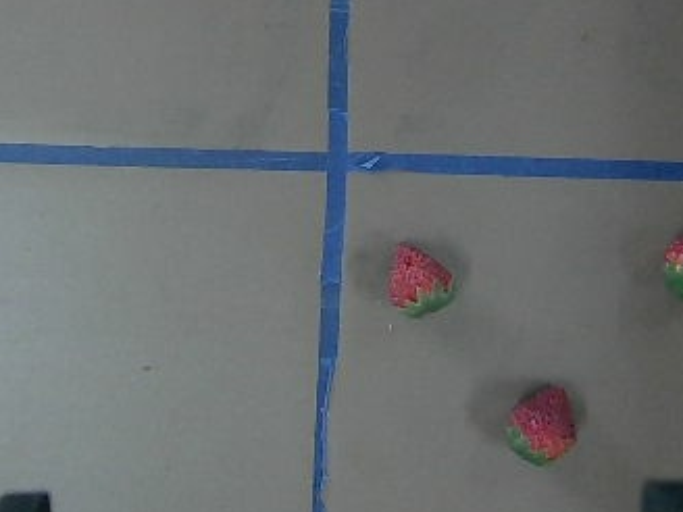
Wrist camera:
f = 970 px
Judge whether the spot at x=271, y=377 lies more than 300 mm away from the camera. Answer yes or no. Yes
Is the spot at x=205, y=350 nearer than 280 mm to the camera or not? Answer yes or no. No
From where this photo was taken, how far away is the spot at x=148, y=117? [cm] 47.3 cm
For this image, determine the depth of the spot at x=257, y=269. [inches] 19.3 in
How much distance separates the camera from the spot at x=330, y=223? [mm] 489 mm
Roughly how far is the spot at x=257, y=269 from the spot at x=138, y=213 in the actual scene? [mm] 66 mm
